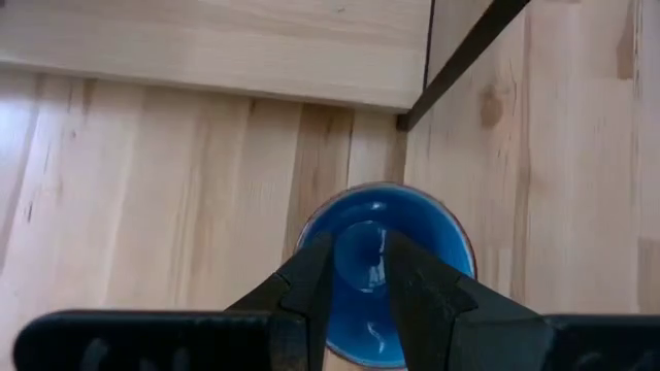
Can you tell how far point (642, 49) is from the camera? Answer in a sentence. It's roughly 10.6 inches from the lens.
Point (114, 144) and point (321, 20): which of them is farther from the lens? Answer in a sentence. I think point (114, 144).
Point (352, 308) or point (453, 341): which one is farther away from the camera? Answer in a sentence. Point (352, 308) is deeper.
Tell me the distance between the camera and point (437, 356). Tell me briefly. Maybe 2.6 inches.
